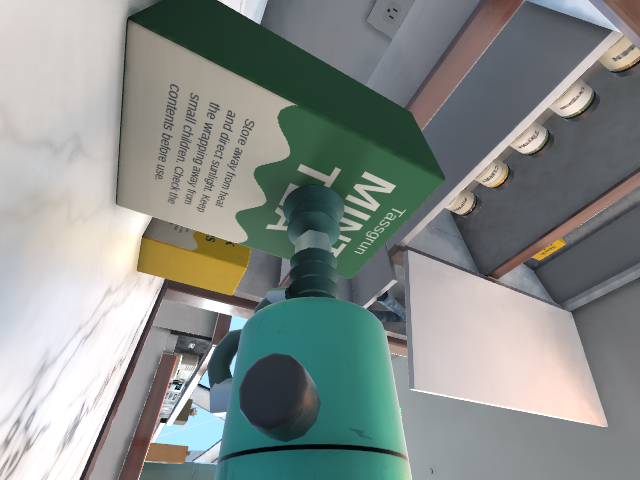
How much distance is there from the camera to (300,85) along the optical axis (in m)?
0.105

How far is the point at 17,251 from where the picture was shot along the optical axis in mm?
68

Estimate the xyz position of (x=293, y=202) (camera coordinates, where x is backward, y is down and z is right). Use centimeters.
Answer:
(-11.8, -1.4, -1.0)

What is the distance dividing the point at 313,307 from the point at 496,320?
2.049 feet

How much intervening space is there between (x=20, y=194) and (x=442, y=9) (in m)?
0.414

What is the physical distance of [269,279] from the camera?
1.911 feet

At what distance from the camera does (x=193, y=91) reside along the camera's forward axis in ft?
0.300

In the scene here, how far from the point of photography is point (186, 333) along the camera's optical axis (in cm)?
110.6

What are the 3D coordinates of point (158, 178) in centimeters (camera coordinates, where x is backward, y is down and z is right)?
(-11.3, -2.3, -5.9)

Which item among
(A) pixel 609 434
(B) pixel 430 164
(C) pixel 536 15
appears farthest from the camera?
(A) pixel 609 434

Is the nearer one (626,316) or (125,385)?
(125,385)

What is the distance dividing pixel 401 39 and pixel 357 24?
25.3 centimetres

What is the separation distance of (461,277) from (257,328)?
59.1 centimetres

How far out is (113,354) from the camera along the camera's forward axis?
25.1 cm

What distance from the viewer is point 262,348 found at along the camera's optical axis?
6.6cm

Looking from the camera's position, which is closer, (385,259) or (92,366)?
(92,366)

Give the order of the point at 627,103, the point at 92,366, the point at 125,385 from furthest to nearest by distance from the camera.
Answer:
the point at 627,103 → the point at 125,385 → the point at 92,366

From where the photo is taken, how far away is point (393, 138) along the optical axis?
0.379ft

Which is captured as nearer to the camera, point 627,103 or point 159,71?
point 159,71

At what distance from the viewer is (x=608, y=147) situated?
0.534 m

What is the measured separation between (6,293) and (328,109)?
98 millimetres

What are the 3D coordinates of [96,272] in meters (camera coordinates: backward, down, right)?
(-0.130, 0.014, -0.094)

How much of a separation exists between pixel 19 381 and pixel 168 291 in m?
0.445
